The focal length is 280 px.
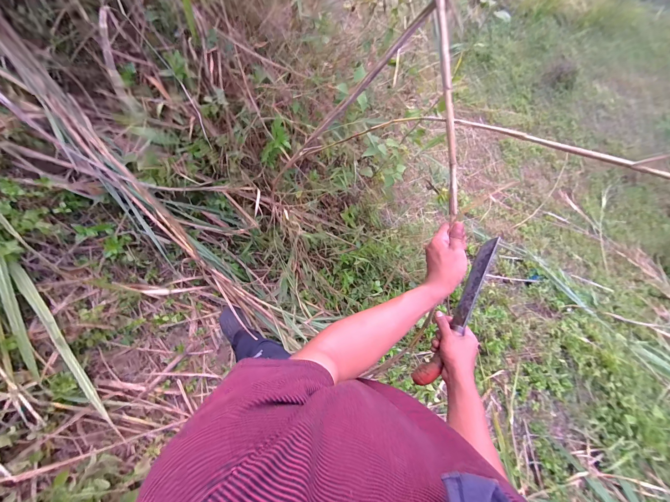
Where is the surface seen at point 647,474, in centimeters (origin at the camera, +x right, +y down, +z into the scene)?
(161.3, 115.3, 145.8)

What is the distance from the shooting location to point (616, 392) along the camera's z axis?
5.395 feet

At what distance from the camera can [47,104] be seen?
1.05 metres

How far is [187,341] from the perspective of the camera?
1.28 meters

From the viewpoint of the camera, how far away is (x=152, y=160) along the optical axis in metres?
1.19

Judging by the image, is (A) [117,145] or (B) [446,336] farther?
(A) [117,145]

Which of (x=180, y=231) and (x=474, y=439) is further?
(x=180, y=231)

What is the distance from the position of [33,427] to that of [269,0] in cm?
159.2

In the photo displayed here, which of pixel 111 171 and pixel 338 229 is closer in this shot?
pixel 111 171

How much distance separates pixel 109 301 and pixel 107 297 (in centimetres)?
1.8

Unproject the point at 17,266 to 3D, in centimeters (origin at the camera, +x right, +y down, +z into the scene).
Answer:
(-113.5, 5.5, 101.2)

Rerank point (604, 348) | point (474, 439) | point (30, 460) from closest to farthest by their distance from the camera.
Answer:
point (474, 439), point (30, 460), point (604, 348)

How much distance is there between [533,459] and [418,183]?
1.53 m

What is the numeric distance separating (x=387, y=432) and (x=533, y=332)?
74.06 inches

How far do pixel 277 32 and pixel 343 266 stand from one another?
96.8 centimetres

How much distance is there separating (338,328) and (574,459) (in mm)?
1888

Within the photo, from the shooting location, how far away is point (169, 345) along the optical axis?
1.25 m

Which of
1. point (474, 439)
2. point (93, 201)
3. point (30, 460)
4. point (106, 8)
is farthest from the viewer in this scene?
point (93, 201)

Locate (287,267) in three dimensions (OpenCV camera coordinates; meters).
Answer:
(-0.247, 0.086, 1.469)

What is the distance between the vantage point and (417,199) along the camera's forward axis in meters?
1.59

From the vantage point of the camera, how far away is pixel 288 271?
147.0 centimetres

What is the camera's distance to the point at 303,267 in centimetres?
142.0

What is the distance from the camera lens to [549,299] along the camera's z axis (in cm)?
219.4
